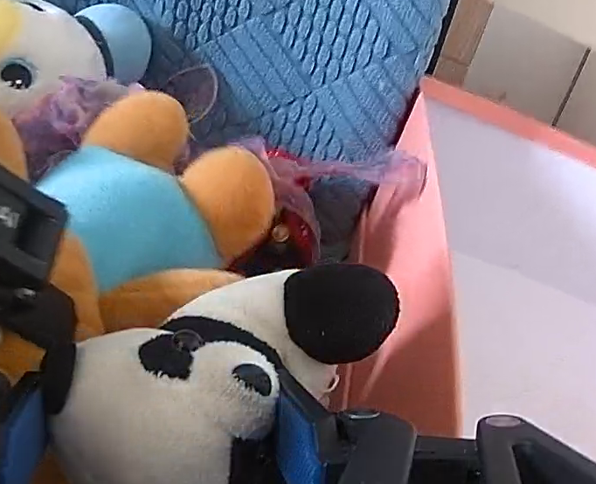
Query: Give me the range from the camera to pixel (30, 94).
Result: 33.2 cm.
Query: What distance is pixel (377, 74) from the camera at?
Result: 37.8 cm.
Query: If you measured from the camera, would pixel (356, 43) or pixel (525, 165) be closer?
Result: Pixel (356, 43).
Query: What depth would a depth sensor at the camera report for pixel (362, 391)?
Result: 27.4 cm.
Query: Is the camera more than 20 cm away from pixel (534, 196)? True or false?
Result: True.
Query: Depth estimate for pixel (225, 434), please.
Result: 11.2 cm.
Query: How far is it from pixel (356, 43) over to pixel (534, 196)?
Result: 17.9 cm.
